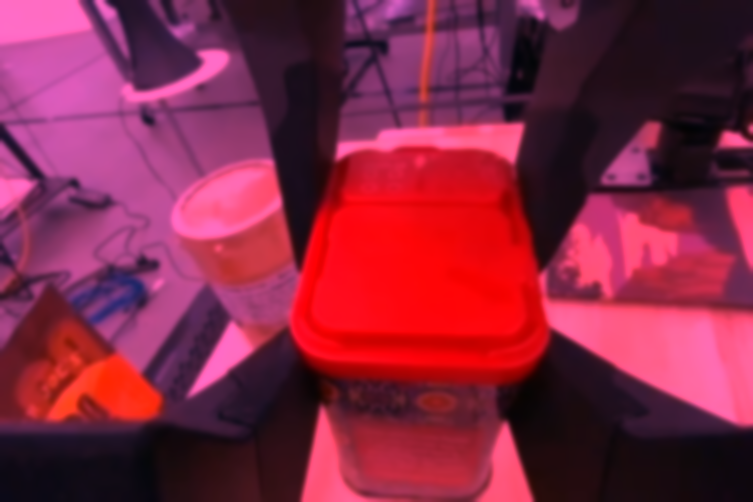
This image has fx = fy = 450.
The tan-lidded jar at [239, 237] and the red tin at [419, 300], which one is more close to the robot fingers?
The red tin
